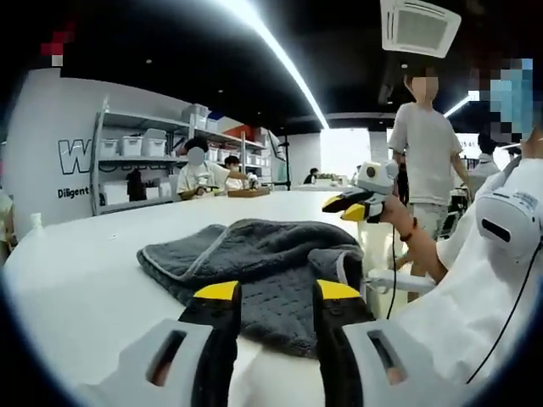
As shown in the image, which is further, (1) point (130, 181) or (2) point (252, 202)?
(1) point (130, 181)

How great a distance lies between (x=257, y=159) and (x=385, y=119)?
4.111 m

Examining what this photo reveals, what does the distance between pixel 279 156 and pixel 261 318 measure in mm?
2157

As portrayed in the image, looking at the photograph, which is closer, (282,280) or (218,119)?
(282,280)

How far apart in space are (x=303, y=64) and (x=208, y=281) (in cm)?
335.5

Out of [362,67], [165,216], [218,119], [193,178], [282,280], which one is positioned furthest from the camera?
[218,119]

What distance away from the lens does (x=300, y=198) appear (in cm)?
123.2

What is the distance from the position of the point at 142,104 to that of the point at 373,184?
3.301 meters

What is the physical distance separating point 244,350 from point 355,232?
40.2 centimetres

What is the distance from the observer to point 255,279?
0.662 ft

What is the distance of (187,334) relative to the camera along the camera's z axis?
0.051 m

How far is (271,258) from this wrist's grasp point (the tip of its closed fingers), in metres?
0.106

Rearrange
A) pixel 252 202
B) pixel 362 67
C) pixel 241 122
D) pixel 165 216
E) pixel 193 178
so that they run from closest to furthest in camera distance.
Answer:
pixel 165 216 < pixel 252 202 < pixel 193 178 < pixel 362 67 < pixel 241 122

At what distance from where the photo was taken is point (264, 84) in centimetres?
296.2

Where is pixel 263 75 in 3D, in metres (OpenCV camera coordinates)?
(-0.197, -2.283, 2.614)

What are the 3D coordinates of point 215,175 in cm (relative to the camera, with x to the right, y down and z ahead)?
(-70.1, -32.1, 205.7)

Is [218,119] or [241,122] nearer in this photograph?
[218,119]

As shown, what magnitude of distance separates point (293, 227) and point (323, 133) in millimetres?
5979

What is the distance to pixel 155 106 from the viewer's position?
2.255m

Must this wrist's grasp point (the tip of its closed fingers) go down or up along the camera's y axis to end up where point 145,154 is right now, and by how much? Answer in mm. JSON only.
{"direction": "up", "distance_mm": 665}

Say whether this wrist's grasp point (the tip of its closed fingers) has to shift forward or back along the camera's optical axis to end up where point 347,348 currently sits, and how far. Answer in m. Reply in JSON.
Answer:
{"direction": "back", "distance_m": 0.079}

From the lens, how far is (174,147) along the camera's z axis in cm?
270.8

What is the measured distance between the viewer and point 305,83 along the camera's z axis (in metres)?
2.546

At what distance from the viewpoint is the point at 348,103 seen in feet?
12.581

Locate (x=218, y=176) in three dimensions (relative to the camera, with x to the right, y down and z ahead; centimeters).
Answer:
(-67.5, -31.3, 207.8)

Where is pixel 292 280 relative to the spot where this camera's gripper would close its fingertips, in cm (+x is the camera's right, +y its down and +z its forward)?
(2.4, 4.3, 7.7)

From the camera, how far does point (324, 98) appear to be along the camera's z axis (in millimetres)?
3727
